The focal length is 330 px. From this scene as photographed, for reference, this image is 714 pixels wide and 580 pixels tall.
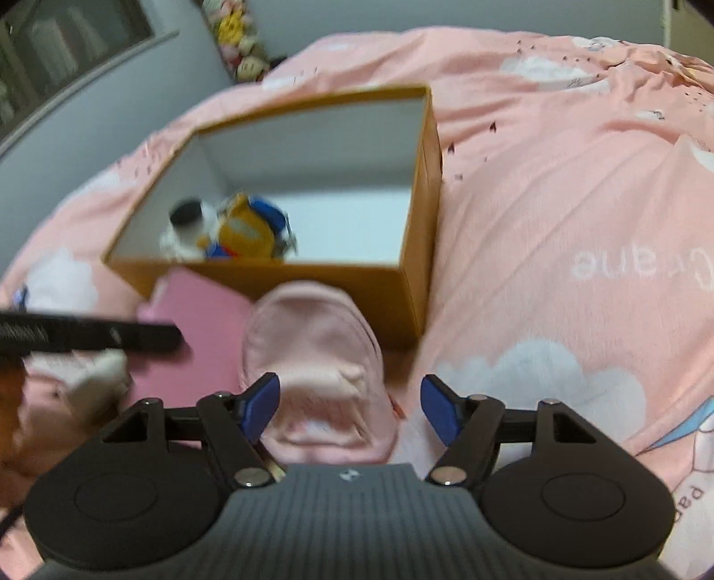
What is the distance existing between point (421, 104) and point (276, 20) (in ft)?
6.295

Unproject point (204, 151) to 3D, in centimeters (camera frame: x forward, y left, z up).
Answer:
(36.9, 18.7, 19.3)

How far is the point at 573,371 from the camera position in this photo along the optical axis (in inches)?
4.55

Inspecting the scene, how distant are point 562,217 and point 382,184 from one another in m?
0.220

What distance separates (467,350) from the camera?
17.2 centimetres

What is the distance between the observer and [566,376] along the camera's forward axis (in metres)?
0.118

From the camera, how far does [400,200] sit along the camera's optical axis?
33.3 cm

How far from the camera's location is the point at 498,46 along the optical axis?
437 mm

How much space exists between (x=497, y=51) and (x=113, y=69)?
155.3cm

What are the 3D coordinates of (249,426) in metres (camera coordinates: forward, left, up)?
(0.090, 0.030, -0.036)

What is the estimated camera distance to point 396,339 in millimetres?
238

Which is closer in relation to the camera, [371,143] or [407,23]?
[371,143]

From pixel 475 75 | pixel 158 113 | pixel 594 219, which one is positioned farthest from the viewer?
pixel 158 113

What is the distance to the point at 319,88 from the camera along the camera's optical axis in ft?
1.687

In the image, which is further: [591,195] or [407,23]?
[407,23]

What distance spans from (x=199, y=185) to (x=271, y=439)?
0.333 meters

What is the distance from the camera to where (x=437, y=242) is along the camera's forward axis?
0.877 ft

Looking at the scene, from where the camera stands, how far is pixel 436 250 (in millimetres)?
265

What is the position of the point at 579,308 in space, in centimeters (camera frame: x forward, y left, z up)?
(12.6, -10.3, -0.2)

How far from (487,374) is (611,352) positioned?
0.207 ft

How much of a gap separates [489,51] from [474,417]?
2.066 feet

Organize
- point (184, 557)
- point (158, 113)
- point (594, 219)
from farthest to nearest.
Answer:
point (158, 113) > point (594, 219) > point (184, 557)

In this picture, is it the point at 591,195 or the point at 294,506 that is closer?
the point at 294,506
